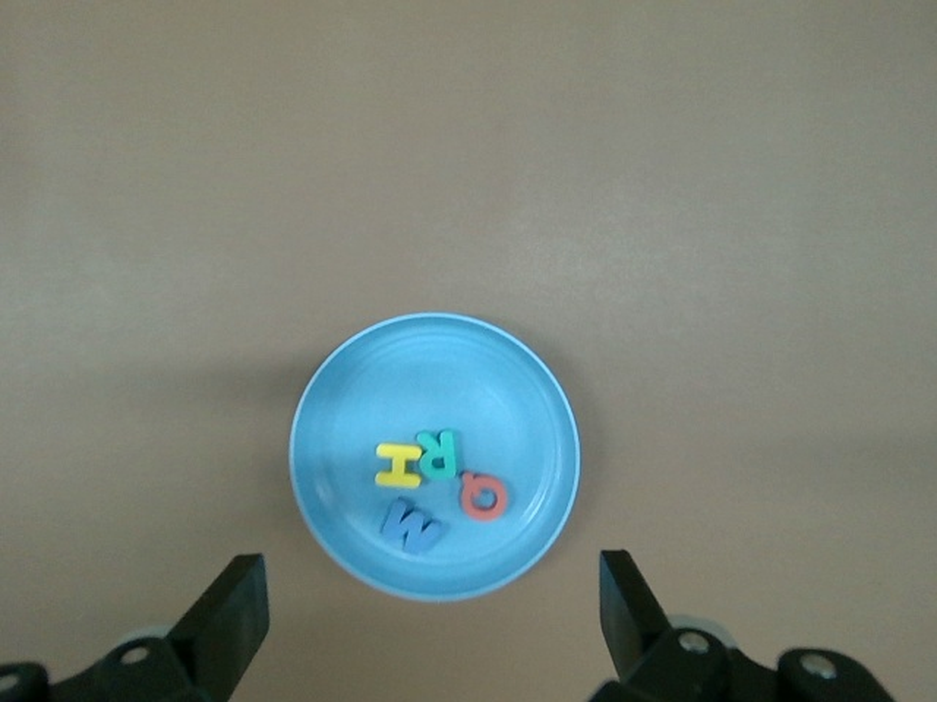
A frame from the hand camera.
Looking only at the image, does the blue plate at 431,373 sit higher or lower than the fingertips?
higher

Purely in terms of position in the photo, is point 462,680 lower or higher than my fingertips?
lower

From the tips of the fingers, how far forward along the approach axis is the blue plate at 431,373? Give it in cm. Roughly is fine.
about 24 cm

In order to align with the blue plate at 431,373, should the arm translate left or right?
left

